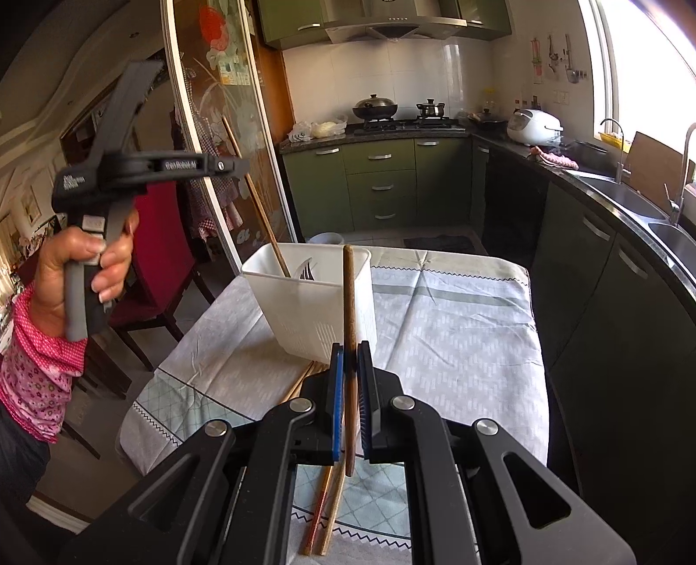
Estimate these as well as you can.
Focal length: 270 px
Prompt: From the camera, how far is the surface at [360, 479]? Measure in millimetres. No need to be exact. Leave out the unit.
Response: 233

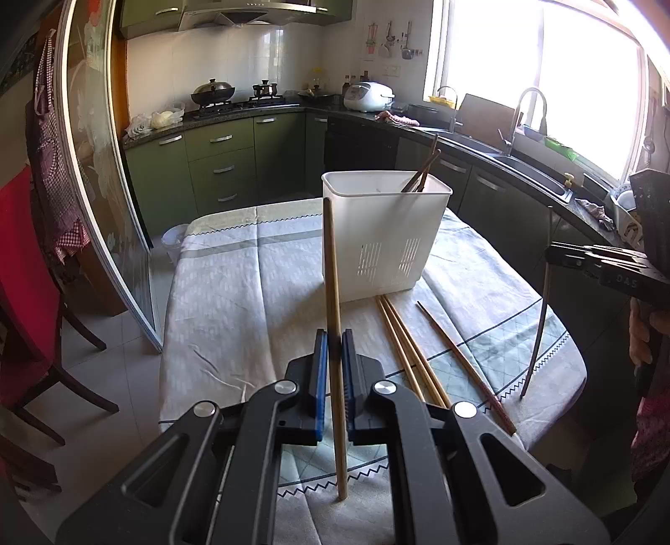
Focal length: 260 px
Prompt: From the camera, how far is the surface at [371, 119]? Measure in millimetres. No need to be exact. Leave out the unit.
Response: 1154

